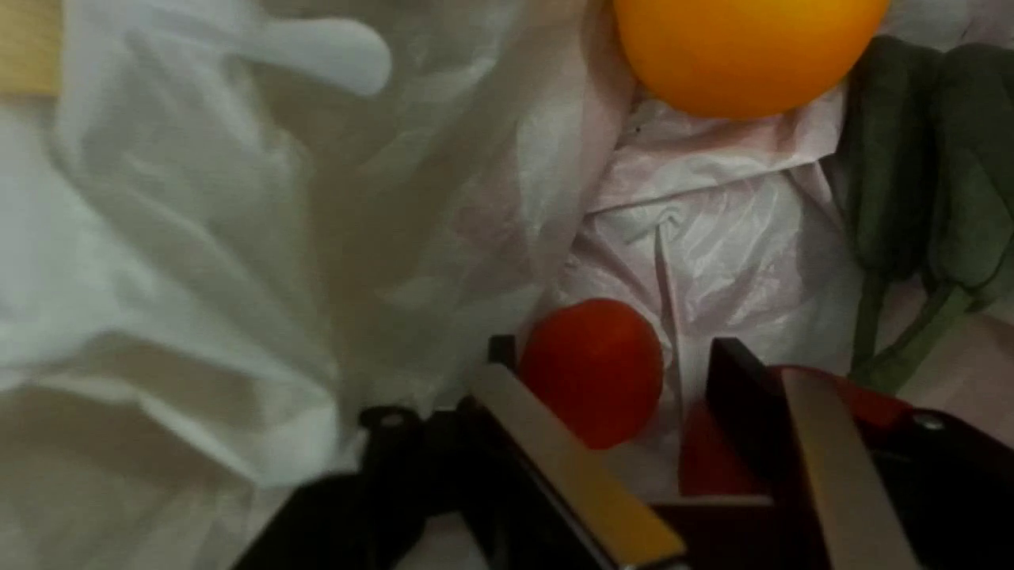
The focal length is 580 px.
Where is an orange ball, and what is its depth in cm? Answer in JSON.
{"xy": [748, 55], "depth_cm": 15.1}
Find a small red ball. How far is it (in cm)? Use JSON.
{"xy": [592, 373], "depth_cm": 17.1}
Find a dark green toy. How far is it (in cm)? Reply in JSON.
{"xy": [896, 159], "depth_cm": 17.9}
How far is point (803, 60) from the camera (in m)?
0.15
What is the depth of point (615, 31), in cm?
18.1
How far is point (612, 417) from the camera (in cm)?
17.4
